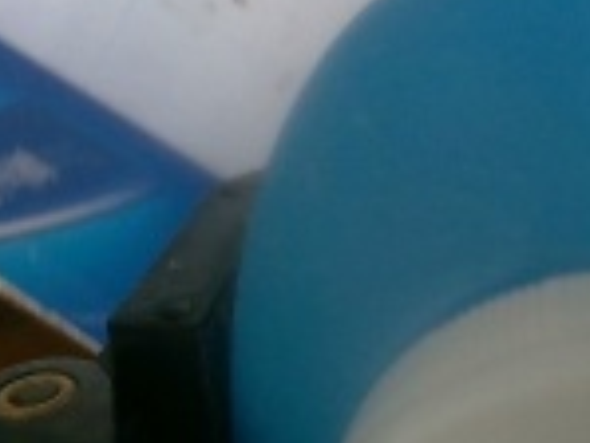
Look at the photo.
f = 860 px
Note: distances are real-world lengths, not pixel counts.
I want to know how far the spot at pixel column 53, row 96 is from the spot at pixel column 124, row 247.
11.0 cm.
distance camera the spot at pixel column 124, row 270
29.7 cm.
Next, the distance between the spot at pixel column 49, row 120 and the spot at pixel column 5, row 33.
7.7 cm.
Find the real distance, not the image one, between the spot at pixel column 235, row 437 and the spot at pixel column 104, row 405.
1.4 cm.
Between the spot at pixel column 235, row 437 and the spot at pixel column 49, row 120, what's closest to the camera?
The spot at pixel column 235, row 437.
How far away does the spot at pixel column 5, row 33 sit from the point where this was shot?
41.8 cm.
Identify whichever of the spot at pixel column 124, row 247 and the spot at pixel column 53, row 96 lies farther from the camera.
The spot at pixel column 53, row 96.
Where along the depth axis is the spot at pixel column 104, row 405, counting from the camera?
7.6 cm.
